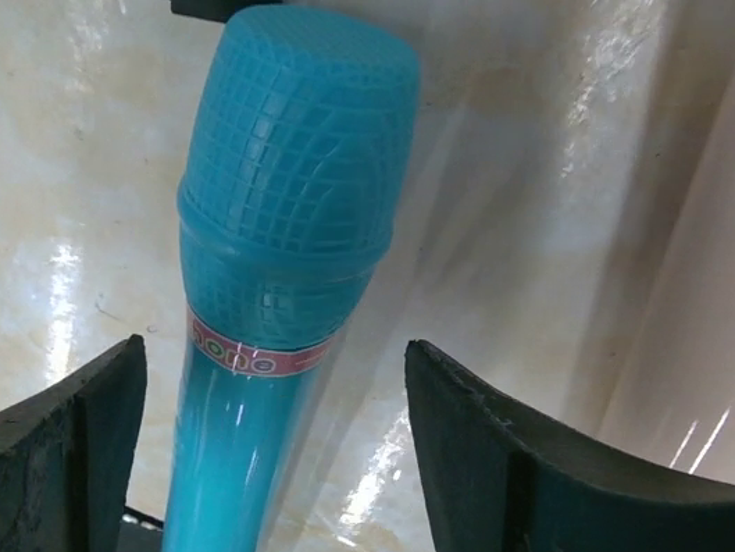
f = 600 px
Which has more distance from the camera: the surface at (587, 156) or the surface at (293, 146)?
surface at (587, 156)

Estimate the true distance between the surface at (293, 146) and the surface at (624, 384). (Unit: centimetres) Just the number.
10.0

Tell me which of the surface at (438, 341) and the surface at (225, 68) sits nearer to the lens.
surface at (225, 68)

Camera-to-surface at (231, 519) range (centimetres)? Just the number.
15.9

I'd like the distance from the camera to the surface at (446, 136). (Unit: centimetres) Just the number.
13.8

